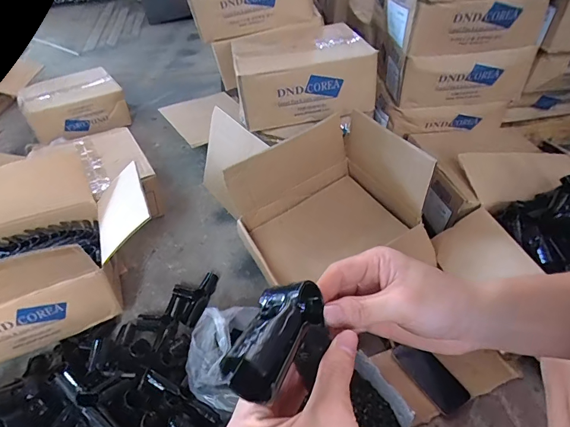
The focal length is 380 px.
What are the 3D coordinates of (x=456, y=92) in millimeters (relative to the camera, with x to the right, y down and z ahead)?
(412, -291, 919)

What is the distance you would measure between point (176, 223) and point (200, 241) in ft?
0.386

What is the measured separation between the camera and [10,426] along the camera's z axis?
22.71 inches

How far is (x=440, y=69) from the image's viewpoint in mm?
898

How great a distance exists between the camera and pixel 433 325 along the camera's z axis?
0.905 feet

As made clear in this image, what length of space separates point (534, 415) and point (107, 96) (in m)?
1.587

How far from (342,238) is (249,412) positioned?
0.707 m

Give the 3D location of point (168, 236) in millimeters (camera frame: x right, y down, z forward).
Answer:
(-321, 63, 1060)

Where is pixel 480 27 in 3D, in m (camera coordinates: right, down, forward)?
(0.420, -0.401, 0.825)

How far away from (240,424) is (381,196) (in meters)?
0.747

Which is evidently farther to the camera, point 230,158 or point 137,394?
point 230,158

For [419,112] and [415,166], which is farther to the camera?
[419,112]

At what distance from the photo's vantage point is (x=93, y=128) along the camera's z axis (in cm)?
148.4

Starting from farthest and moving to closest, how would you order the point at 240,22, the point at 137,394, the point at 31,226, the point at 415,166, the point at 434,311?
the point at 240,22, the point at 31,226, the point at 415,166, the point at 137,394, the point at 434,311

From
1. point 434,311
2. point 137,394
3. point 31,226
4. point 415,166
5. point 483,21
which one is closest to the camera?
point 434,311

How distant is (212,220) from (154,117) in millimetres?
824

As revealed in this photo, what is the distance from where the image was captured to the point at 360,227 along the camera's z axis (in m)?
0.909

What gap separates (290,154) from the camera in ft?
2.814

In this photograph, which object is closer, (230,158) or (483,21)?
(483,21)

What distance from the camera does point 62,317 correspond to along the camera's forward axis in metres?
0.754

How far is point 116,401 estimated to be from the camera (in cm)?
58.7

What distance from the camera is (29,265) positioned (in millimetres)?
639

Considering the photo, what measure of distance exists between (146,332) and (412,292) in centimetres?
69.0
